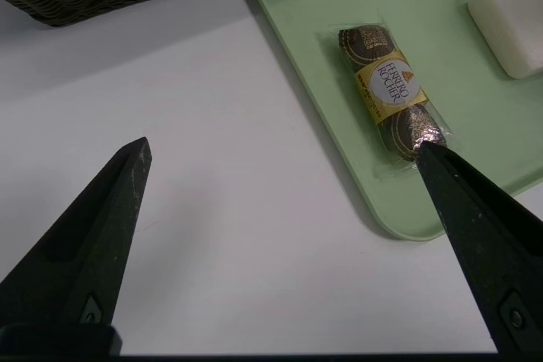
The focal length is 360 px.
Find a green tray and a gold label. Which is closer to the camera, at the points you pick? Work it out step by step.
Green tray: at (529, 123), depth ≈ 29.7 cm
Gold label: at (390, 90), depth ≈ 25.9 cm
Compare the depths: 25.9 < 29.7
Closer to the camera: gold label
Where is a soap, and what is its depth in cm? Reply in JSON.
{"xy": [524, 22], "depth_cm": 29.0}
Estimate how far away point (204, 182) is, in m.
0.265
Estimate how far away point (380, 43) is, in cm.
26.9
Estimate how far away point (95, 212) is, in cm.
8.4
